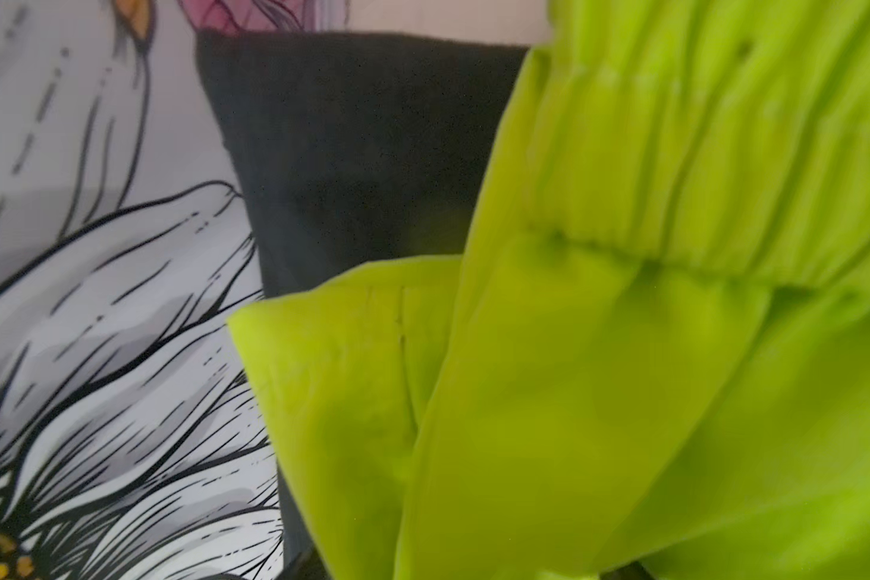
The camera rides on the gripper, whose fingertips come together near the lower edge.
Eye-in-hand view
In this image, how far are the gripper's fingertips from the green cloth near (817, 127)?
A) 5.2 cm B) 10.0 cm
B
